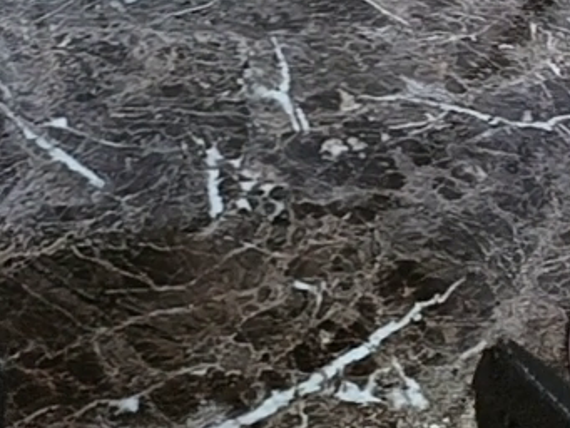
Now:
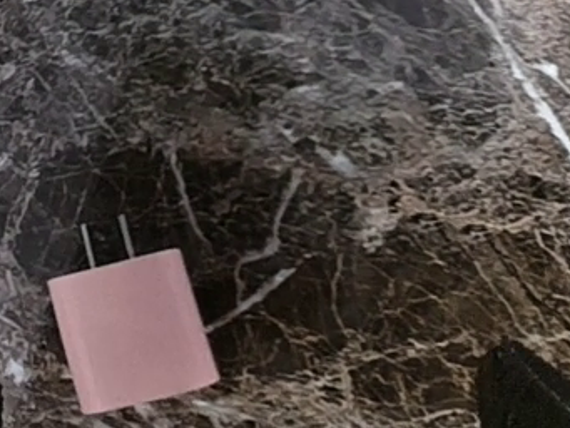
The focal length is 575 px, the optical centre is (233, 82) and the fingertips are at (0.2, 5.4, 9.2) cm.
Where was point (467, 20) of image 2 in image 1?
out of view
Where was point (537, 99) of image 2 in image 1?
[50, 148]
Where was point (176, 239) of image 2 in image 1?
out of view
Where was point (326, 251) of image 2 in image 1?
out of view
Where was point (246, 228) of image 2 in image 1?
out of view
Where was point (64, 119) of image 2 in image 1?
out of view
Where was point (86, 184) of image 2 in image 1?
out of view
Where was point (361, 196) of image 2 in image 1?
out of view
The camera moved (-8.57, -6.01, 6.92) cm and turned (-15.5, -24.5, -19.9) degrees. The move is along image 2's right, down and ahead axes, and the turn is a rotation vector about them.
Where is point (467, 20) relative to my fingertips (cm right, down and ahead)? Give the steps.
Match in image 1: out of view, so can't triangulate
Depth: about 21.8 cm
Right of the camera: about 9.4 cm
Down from the camera: about -2.5 cm
Offset = (right, down, depth) - fingertips = (9.4, -2.5, 21.8) - (0.2, 5.4, 9.2) = (9.2, -7.9, 12.6) cm
Between the fingers? no
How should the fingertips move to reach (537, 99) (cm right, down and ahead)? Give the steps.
Match in image 1: (50, 148)
Lens distortion: too large to triangulate
Depth: about 20.7 cm
Right of the camera: about 12.1 cm
Down from the camera: about 0.7 cm
Offset = (right, down, depth) - fingertips = (12.1, 0.7, 20.7) - (0.2, 5.4, 9.2) = (11.9, -4.7, 11.5) cm
Between the fingers? no
